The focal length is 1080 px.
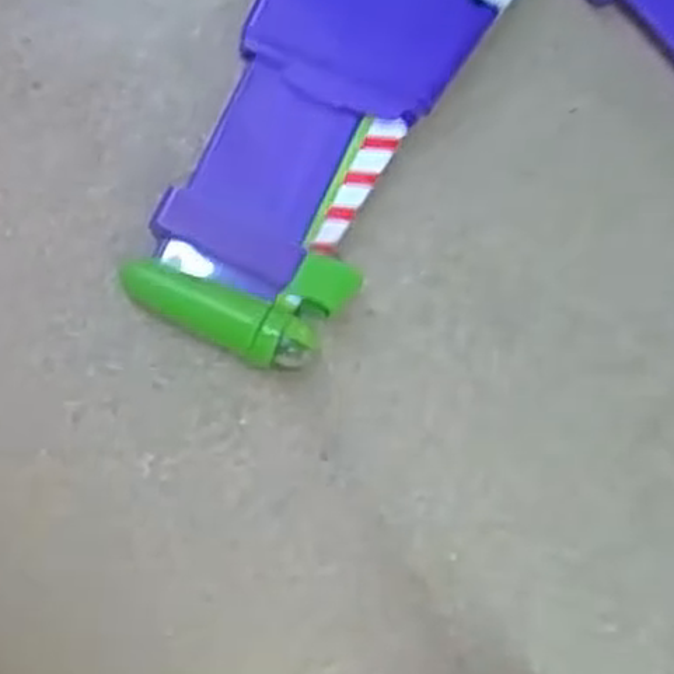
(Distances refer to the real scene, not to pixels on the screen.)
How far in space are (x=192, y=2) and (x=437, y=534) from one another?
0.440 ft

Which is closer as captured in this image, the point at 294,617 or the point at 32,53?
the point at 294,617

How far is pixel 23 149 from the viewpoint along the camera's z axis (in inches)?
9.51

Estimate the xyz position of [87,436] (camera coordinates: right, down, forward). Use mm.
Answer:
(-53, 21, 227)

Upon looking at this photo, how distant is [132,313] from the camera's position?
234mm

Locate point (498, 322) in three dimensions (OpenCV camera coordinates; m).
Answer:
(0.035, -0.003, 0.239)

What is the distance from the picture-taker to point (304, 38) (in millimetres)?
238

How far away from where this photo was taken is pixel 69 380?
23.0cm

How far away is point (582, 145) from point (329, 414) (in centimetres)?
8.5

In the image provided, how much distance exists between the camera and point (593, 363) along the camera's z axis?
23.8 cm

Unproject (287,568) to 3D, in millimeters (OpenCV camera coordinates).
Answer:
(-10, 47, 224)

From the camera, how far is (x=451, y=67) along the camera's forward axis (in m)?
0.242

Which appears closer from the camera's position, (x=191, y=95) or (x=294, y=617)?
(x=294, y=617)

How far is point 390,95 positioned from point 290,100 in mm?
22

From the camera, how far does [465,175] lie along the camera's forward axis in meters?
0.245

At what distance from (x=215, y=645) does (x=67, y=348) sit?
0.069m

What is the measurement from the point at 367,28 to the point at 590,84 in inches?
2.13

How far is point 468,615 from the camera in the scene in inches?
8.84

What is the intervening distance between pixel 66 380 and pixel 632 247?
12.8 centimetres

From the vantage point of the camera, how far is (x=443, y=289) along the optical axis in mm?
238
